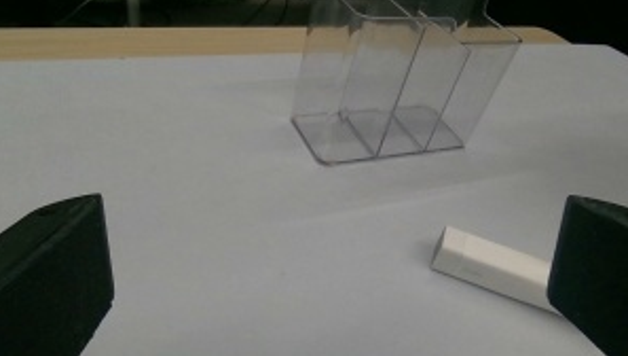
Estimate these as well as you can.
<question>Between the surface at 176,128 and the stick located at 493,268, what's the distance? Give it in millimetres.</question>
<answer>about 216 mm</answer>
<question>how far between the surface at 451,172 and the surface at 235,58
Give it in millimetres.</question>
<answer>about 205 mm</answer>
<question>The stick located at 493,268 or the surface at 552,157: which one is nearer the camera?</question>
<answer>the stick located at 493,268</answer>
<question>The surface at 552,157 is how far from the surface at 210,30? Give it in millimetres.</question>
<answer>about 341 mm</answer>
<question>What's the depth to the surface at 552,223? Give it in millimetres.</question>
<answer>about 310 mm</answer>
